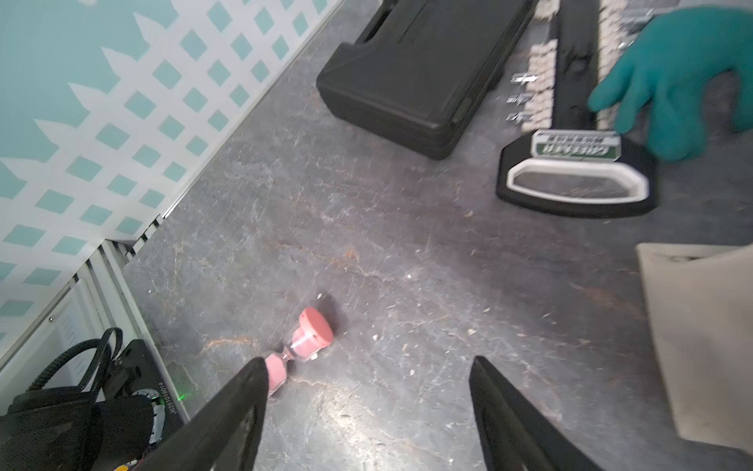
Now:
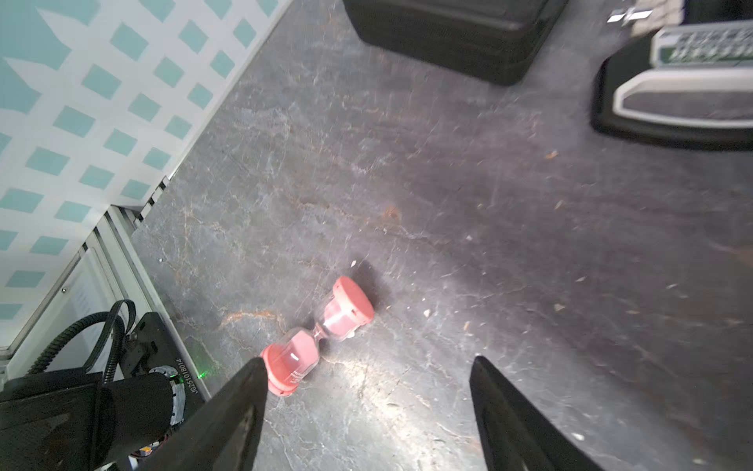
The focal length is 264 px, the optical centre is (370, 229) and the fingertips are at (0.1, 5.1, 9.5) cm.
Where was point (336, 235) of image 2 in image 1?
[306, 272]
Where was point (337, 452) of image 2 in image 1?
[298, 460]
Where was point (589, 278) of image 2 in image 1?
[492, 309]
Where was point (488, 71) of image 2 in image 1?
[424, 149]
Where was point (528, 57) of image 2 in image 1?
[449, 143]
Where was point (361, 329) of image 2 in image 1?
[323, 352]
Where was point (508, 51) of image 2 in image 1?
[433, 140]
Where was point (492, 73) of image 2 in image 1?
[427, 151]
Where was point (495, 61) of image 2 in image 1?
[427, 144]
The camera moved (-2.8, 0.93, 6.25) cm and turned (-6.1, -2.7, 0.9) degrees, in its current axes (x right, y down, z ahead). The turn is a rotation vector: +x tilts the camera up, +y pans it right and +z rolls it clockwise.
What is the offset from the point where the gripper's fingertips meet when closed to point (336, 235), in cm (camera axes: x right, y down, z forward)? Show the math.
Same point in image 1: (306, 272)
Lens distortion: small
With the camera's turn undone = (306, 272) rotated by (6.1, 2.7, -0.9) degrees = (320, 244)
Shift in x = 320 - 336 = -16 px
Pixels from centre = 320 - 370 = -50 px
Depth = (focal length × move right - pixels from centre × move ahead) / shift = (264 × (-2.8) - (-50) × 6.25) / (-16) = (-739.2 - (-312.5)) / (-16) = -426.7 / (-16) = 26.7 cm
Right of the camera = (x - centre x) × depth / focal length = (336 - 370) × 26.7 / 264 = -3.4 cm
Down from the camera = (y - centre y) × depth / focal length = (235 - 229) × 26.7 / 264 = 0.6 cm
From the fingertips = (right, down, depth) - fingertips = (-3.4, 0.6, 26.7) - (0.1, 5.1, 9.5) = (-3.5, -4.5, 17.2) cm
Is that point where the fingertips would close? no
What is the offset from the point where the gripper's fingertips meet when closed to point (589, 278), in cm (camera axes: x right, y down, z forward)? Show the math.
Same point in image 1: (492, 309)
Lens distortion: small
With the camera's turn undone = (492, 309) rotated by (6.1, 2.7, -0.9) degrees = (505, 279)
Shift in x = 505 - 589 = -84 px
Pixels from centre = 505 - 370 = 135 px
Depth = (focal length × move right - pixels from centre × move ahead) / shift = (264 × (-2.8) - 135 × 6.25) / (-84) = (-739.2 - 843.75) / (-84) = -1582.95 / (-84) = 18.8 cm
Right of the camera ≈ 15.6 cm
Down from the camera ≈ 3.3 cm
From the fingertips = (right, down, depth) - fingertips = (15.6, 3.3, 18.8) - (0.1, 5.1, 9.5) = (15.5, -1.8, 9.3) cm
Is that point where the fingertips would close? no
